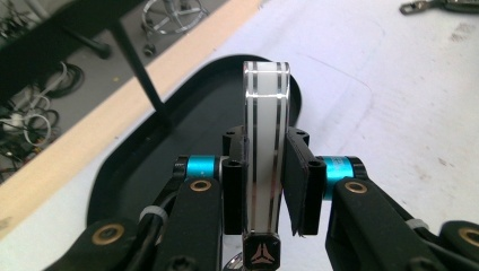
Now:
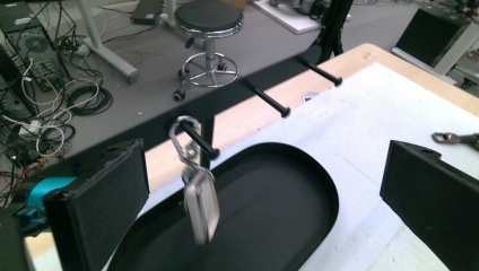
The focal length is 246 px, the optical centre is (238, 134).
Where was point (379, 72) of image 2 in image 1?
out of view
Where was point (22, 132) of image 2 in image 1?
[6, 129]
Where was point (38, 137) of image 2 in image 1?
[25, 129]
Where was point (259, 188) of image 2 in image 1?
[223, 105]
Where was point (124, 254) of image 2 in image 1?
[106, 195]
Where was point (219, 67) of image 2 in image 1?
[183, 7]
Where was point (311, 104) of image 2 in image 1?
[267, 10]
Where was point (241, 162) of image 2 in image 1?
[200, 85]
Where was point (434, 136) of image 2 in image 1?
[401, 8]
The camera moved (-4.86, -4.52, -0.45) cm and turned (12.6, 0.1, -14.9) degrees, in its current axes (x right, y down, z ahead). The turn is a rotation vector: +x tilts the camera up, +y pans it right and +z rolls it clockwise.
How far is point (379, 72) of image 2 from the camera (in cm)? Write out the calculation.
Match in image 1: out of view, so can't triangulate
Estimated depth ≈ 57.3 cm
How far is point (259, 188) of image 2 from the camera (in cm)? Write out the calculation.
Match in image 1: (223, 105)
Lens distortion: small
With the camera's turn undone = (223, 105) rotated by (-12.6, -0.1, 14.9) degrees = (224, 156)
Disparity in x = 224 - 259 = -35 px
Pixels from centre = 224 - 238 = -14 px
Depth = (focal length × move right - pixels from centre × move ahead) / disparity = (246 × (-4.86) - (-14) × (-0.45)) / (-35) = (-1195.56 - 6.3) / (-35) = -1201.86 / (-35) = 34.3 cm
